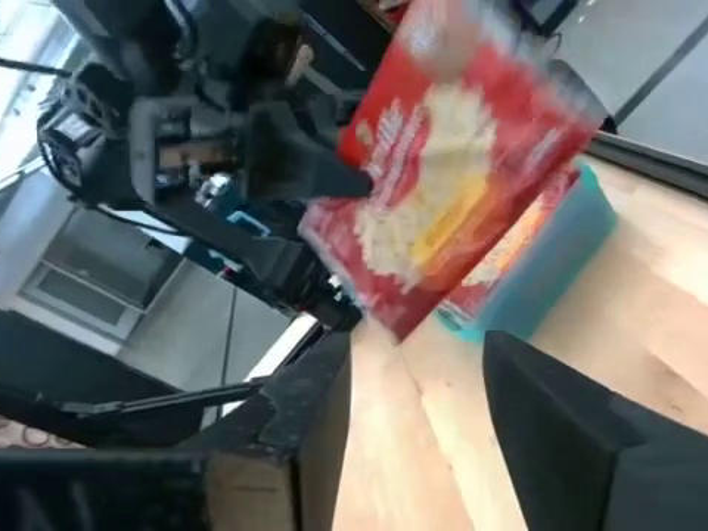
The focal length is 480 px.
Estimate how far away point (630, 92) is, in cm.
178.8
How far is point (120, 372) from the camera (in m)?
3.01
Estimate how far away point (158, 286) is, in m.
4.75
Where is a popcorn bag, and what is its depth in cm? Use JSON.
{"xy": [466, 132], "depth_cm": 20.7}
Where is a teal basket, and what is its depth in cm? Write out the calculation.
Pixel: (530, 289)
Edges: (467, 339), (606, 201)
Span in pixels = √((606 - 467)² + (339 - 201)²) = 196 px
Physical span ≈ 16.7 cm
Distance from the camera = focal length · physical span / span in pixels = 480 · 16.7 / 196 = 40.9 cm
